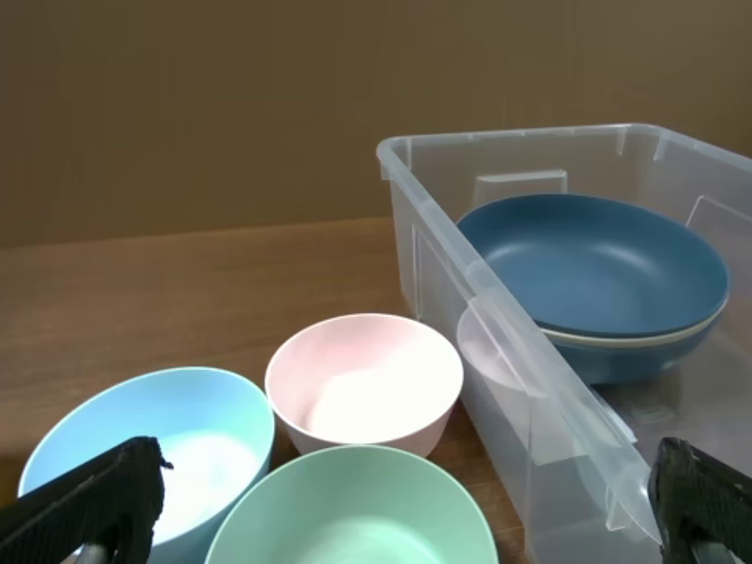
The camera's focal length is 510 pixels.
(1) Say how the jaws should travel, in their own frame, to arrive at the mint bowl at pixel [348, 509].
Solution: left: 3.1cm, down: 14.7cm, forward: 11.2cm
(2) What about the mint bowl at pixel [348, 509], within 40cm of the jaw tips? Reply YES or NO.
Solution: YES
